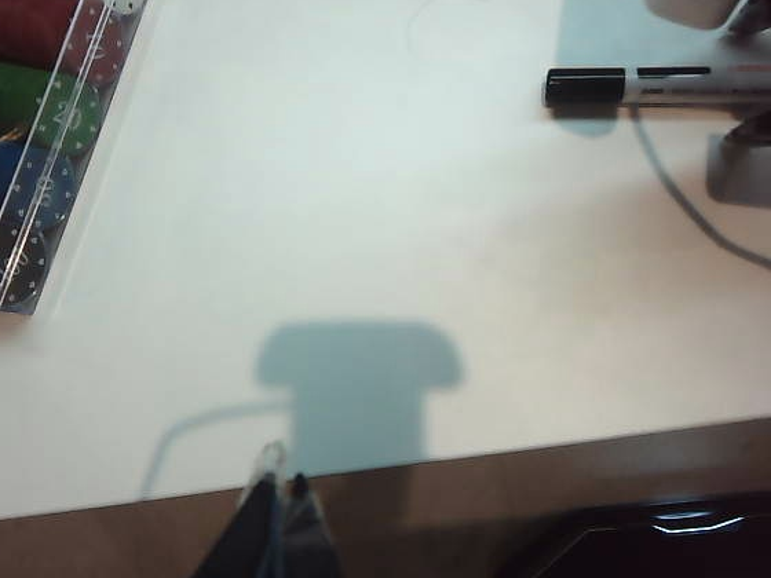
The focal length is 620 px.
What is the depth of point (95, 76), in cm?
32.1
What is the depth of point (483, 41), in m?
0.295
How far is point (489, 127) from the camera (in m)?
0.286
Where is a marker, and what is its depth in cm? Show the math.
Pixel: (733, 83)
Endpoints: (657, 67), (657, 105)
Span in the image = 105 - 67 = 38 px
Real span ≈ 1.6 cm
Distance from the camera = focal length · real span / span in the image = 620 · 1.6 / 38 = 26.1 cm
